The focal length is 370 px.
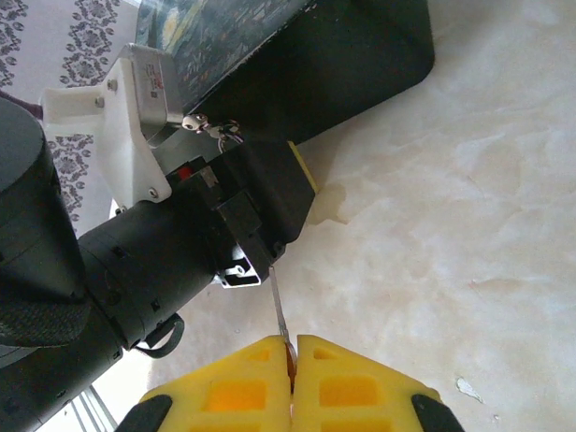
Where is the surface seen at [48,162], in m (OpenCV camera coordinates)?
(-0.061, -0.014, 0.092)

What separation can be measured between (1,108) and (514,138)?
0.611 ft

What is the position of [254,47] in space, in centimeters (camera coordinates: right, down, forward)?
(-1.6, -7.9, 17.2)

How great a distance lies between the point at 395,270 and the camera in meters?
0.194

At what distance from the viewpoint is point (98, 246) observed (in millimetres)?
152

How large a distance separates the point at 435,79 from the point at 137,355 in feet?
1.417

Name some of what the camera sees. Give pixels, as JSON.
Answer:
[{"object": "key", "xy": [279, 311]}]

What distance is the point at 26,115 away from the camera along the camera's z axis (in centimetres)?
9.7

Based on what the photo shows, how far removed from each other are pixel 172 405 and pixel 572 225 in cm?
15.2

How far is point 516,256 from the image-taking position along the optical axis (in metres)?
0.152

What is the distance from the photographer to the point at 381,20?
159 mm

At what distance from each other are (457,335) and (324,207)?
0.111m

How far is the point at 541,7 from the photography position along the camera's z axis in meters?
0.160

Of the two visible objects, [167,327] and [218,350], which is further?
[218,350]

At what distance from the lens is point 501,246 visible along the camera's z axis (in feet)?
0.515

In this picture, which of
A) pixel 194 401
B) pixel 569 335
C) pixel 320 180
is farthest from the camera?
pixel 320 180

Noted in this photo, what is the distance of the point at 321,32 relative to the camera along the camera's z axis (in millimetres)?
160

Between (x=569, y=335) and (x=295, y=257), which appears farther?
(x=295, y=257)
